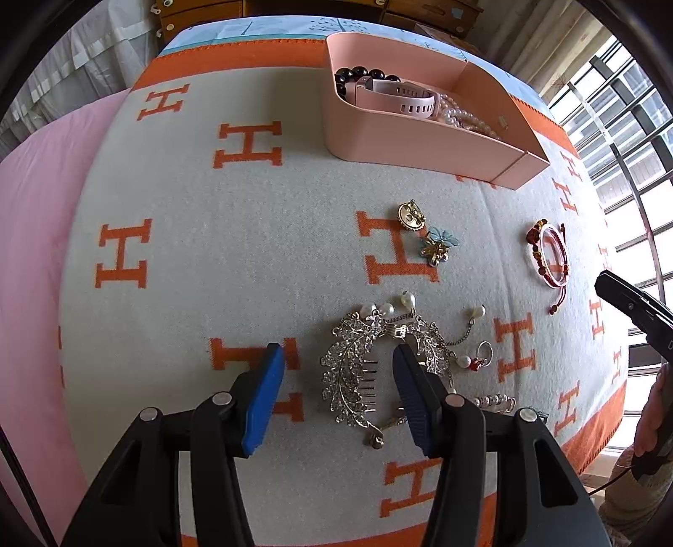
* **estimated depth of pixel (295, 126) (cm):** 15.8
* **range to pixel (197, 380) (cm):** 11.5
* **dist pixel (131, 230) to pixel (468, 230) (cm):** 22.5
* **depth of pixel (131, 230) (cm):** 12.4
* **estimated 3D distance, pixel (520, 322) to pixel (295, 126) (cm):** 21.6
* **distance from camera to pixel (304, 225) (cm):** 14.2
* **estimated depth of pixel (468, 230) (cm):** 16.1
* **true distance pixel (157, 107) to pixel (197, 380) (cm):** 22.4
